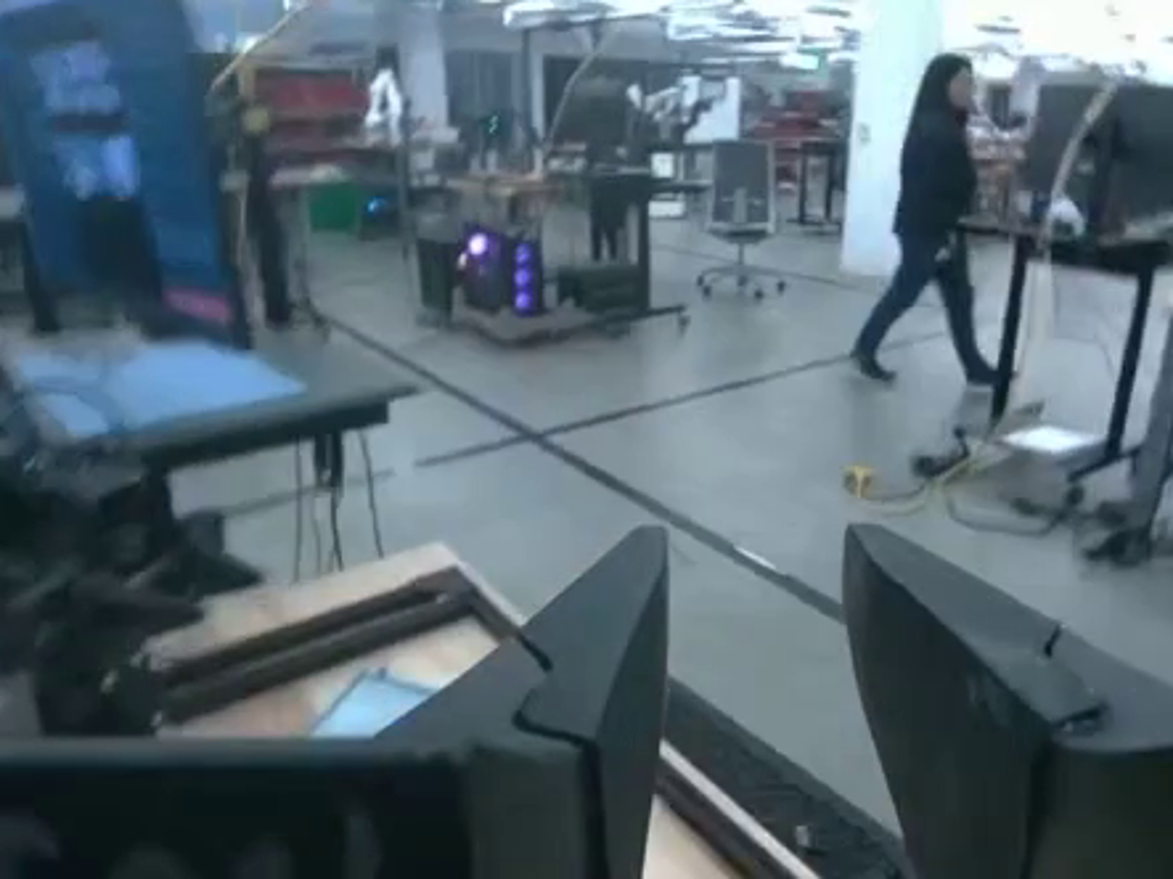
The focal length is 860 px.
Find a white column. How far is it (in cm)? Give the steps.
Location: (419, 35)
Edge pixels: (417, 5), (428, 124)
Apparent span = √((428 − 417)² + (124 − 5)²) = 120 px
Real span ≈ 73.1 cm
Distance from the camera = focal length × real span ÷ apparent span = 860 × 73.1 ÷ 120 = 523.9 cm
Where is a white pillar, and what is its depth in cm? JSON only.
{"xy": [896, 70], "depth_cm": 549.4}
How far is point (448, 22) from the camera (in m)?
5.458
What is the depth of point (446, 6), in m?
5.437
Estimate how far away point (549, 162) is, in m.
4.832
